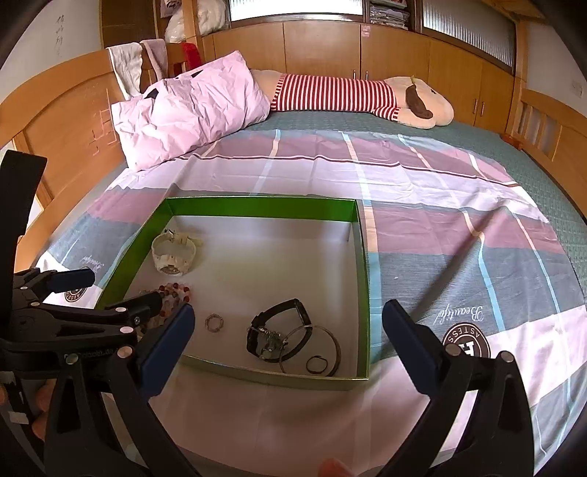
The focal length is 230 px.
Say whether the spot at (255, 277) sits closer to the lens than the spot at (290, 360) does. Return a boolean.
=> False
which is deeper the spot at (223, 370) or the spot at (300, 232)
=> The spot at (300, 232)
depth check: the spot at (190, 98) vs the spot at (372, 171), which is farther
=> The spot at (190, 98)
Depth of the spot at (100, 286) from the viewer?
=> 273 millimetres
Q: distance between the spot at (372, 171) and the spot at (223, 370)?
=> 455 millimetres
Please compute the straight-line distance between the spot at (190, 98) and the spot at (100, 286).
=> 596 millimetres
